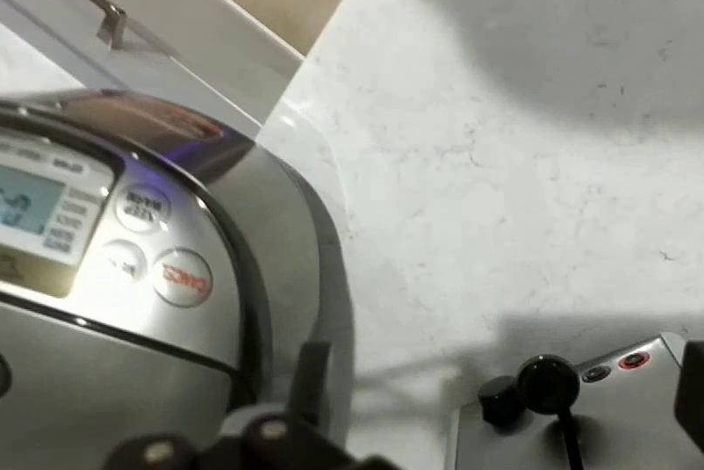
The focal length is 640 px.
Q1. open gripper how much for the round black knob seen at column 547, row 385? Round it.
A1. 3 cm

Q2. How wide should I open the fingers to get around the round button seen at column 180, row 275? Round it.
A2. 2 cm

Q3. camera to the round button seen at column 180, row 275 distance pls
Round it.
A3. 25 cm

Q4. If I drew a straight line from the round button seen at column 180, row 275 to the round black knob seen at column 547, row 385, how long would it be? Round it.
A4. 19 cm

